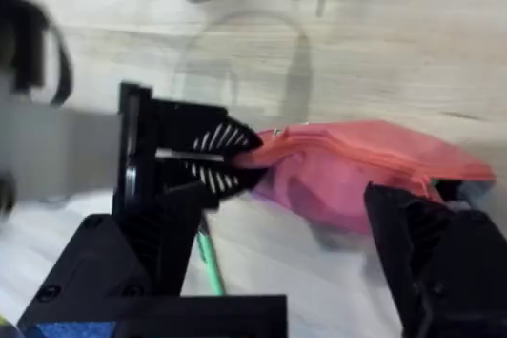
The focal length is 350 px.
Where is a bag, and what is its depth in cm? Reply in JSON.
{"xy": [373, 167], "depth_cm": 25.3}
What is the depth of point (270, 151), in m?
0.297
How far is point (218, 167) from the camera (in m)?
0.299
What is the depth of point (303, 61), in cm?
36.9
